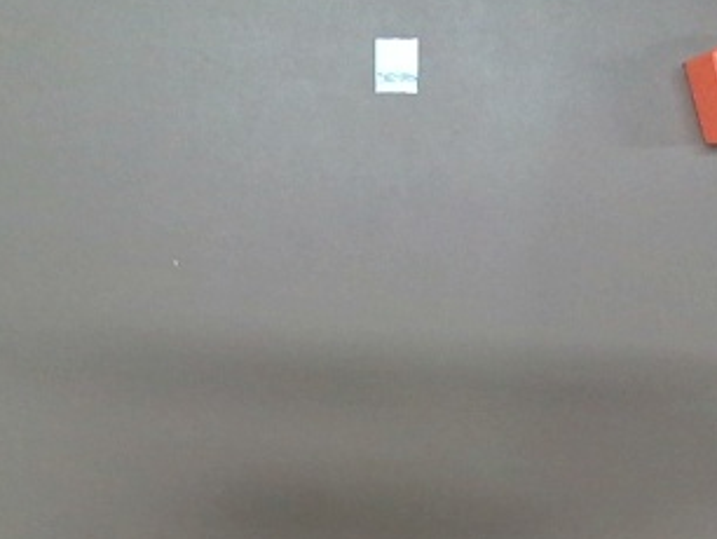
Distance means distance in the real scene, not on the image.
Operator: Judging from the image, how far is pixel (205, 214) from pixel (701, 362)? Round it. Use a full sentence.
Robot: The distance separating pixel (205, 214) and pixel (701, 362) is roughly 0.31 m.
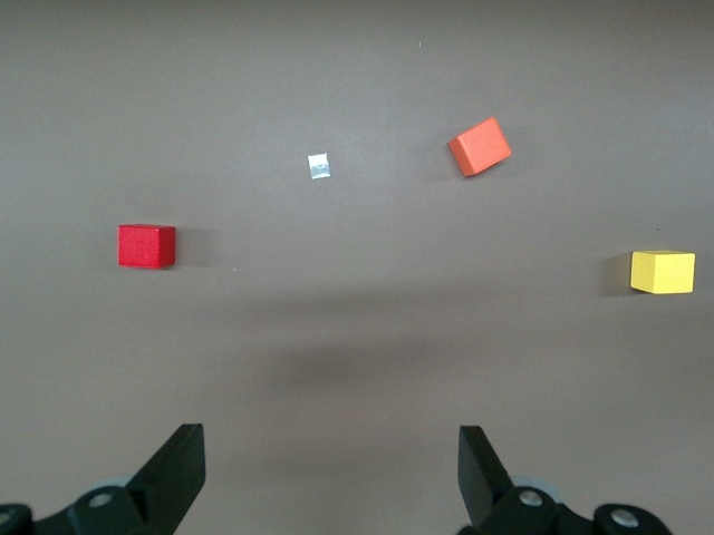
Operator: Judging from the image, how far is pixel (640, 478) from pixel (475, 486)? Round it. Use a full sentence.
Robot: The distance separating pixel (640, 478) and pixel (475, 486) is roughly 0.64 m.
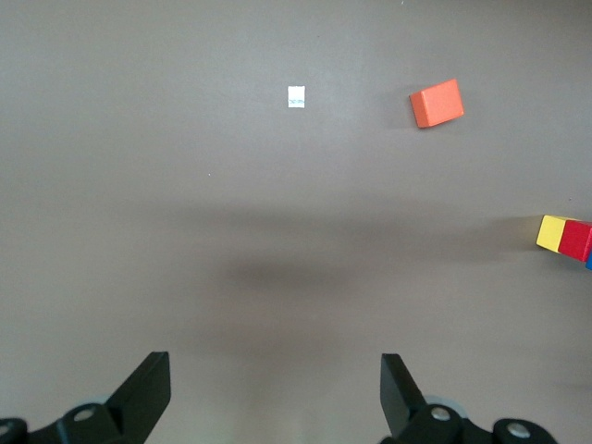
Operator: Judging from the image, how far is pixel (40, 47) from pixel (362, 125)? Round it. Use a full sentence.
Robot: The distance separating pixel (40, 47) and pixel (362, 125) is roughly 0.46 m.
